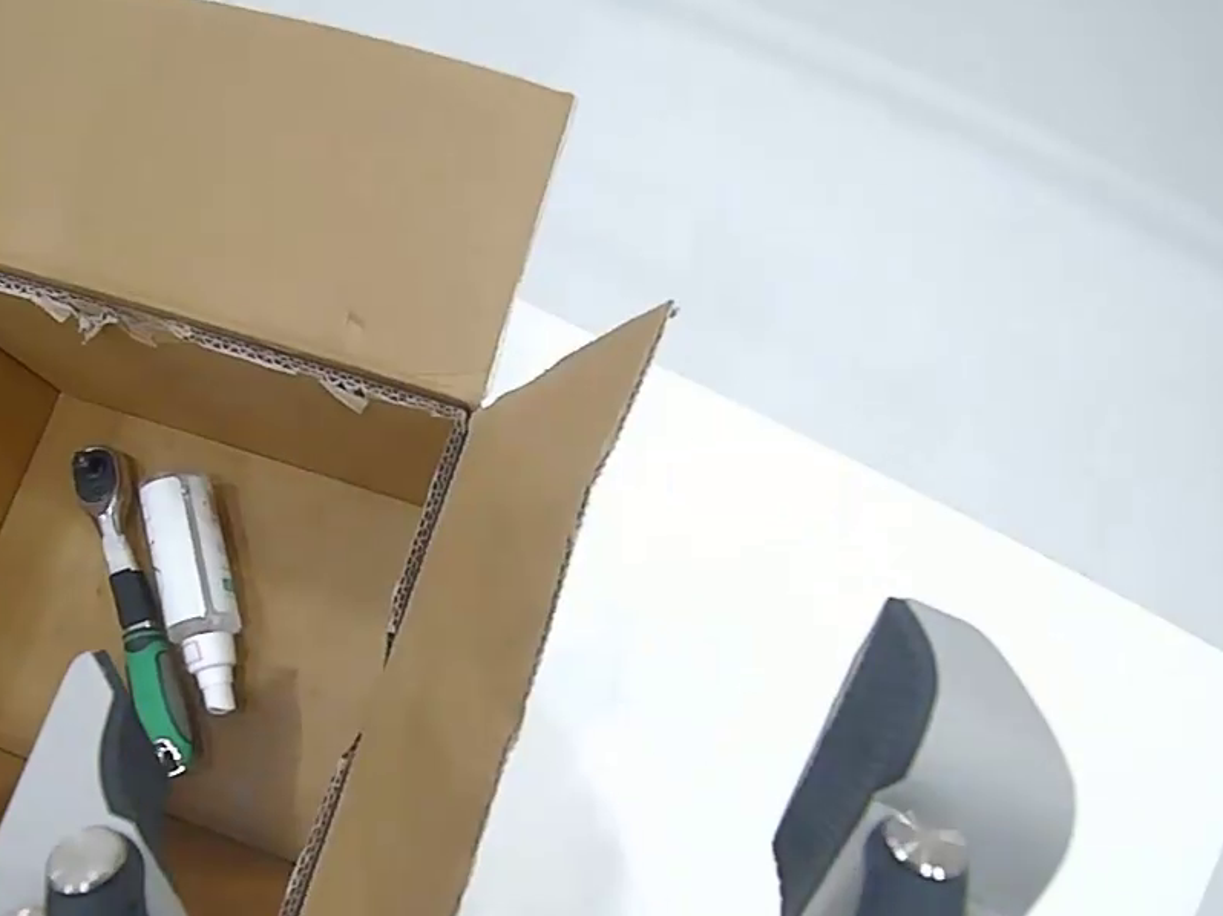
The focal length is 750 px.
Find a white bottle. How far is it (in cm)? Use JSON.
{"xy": [180, 516], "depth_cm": 41.0}
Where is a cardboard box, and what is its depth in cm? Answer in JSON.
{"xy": [241, 247], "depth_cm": 29.6}
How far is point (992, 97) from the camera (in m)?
1.204
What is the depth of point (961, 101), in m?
1.202
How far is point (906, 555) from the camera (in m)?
0.432
